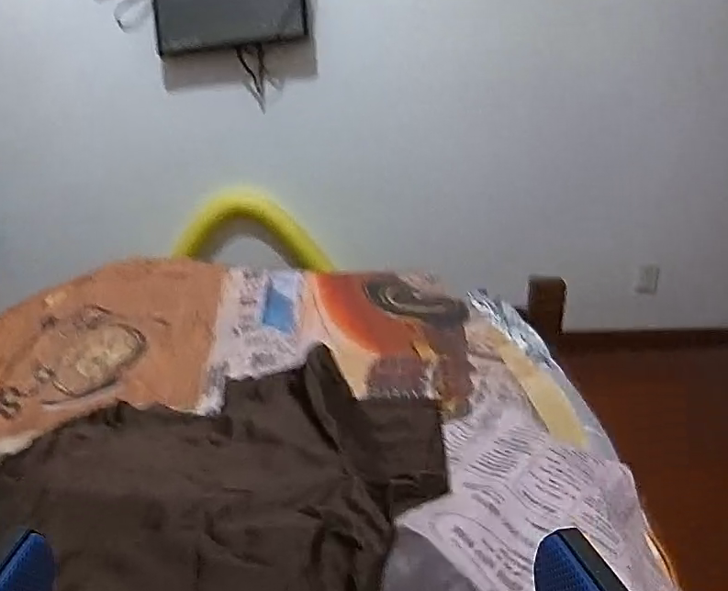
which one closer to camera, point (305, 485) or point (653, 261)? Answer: Pretty sure it's point (305, 485).
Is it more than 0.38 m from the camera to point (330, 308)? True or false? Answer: True
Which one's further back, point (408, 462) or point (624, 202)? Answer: Point (624, 202) is further away.
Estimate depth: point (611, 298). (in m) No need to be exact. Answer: Roughly 1.8 m from the viewpoint.
